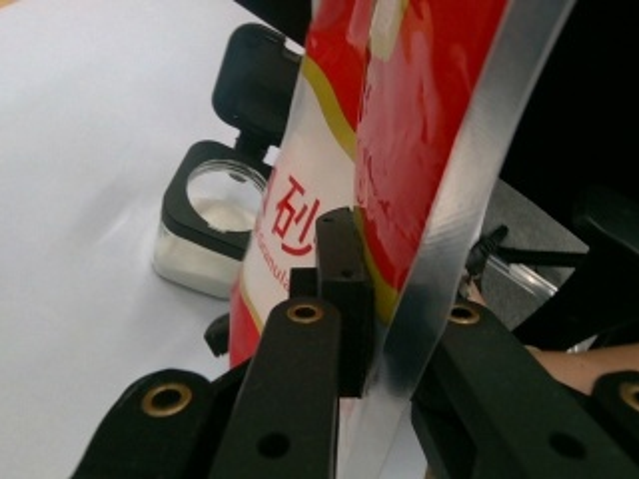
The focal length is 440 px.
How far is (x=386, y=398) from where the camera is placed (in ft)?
0.259

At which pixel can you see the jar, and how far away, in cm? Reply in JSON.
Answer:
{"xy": [206, 224], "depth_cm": 26.0}

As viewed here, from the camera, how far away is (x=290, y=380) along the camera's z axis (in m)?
0.060

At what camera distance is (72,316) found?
28.0cm

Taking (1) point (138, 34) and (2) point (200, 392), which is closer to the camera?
(2) point (200, 392)

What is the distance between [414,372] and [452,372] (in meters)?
0.011

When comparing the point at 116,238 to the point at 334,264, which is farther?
the point at 116,238

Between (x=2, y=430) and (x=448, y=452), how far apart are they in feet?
0.881

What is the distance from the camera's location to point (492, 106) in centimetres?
6.1

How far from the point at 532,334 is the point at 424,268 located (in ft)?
1.922

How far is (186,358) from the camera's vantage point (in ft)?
0.972

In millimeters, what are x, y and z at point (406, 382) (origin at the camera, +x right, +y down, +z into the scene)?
(15, 25, 76)

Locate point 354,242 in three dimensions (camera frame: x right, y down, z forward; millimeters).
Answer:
(8, 1, 96)

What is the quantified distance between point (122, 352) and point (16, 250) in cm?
10.0

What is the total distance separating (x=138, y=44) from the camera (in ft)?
1.373

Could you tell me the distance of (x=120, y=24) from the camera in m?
0.421

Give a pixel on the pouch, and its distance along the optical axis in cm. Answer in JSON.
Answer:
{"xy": [408, 162], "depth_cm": 7.7}

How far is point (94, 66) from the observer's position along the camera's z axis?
385 millimetres

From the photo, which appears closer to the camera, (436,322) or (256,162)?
(436,322)
